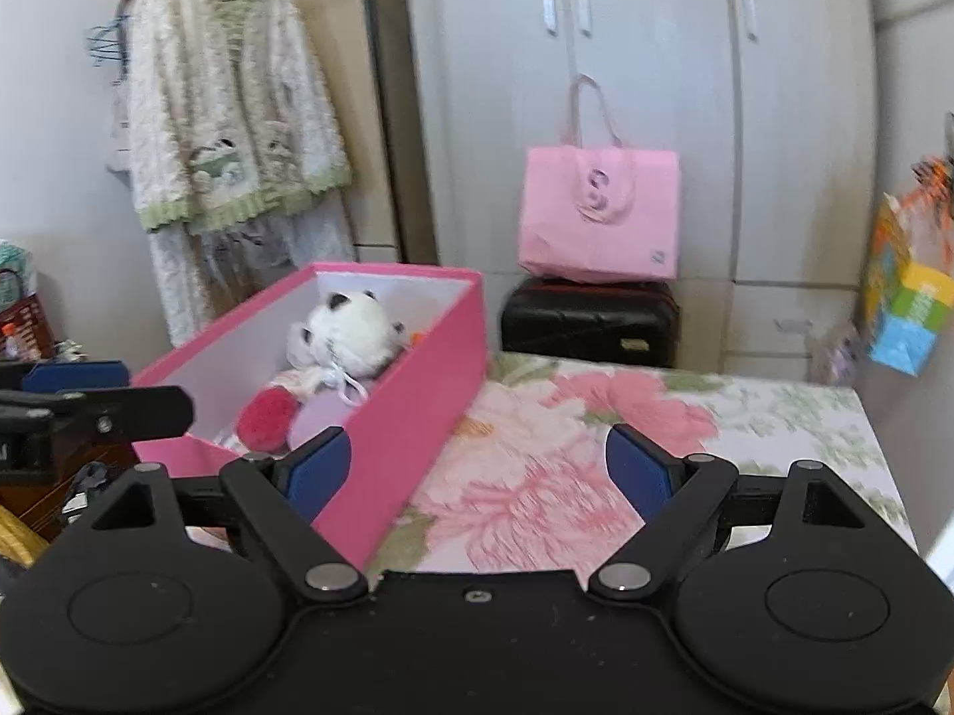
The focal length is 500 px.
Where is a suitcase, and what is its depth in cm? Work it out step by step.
Pixel: (618, 323)
Edges: (503, 310), (678, 326)
Size in pixels = sqrt((678 - 503)**2 + (326 - 310)**2) = 176 px
Physical size ~ 34.7 cm
Distance = focal length * physical size / size in pixels = 500 * 34.7 / 176 = 98.6 cm
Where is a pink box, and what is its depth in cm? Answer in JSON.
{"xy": [400, 428], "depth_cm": 32.8}
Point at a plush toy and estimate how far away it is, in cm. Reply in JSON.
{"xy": [349, 338], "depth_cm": 40.1}
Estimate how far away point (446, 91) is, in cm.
102.5
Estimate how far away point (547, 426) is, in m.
0.42
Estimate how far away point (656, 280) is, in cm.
91.8
